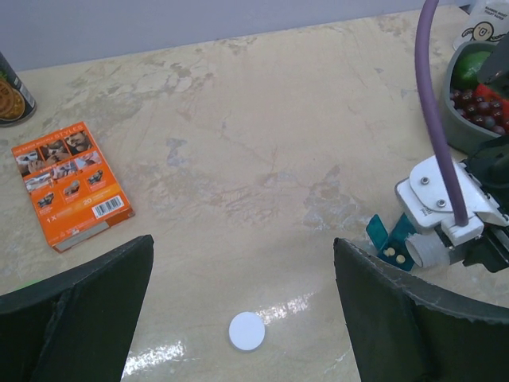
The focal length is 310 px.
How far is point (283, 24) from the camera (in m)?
0.653
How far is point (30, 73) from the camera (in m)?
0.540
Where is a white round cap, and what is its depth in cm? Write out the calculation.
Location: (246, 330)
Opposite edges: (229, 331), (265, 331)
Apparent size = 265 - 229 = 36 px
Real size ≈ 3.8 cm
Depth = focal length · real size / apparent size = 310 · 3.8 / 36 = 32.7 cm
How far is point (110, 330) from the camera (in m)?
0.104
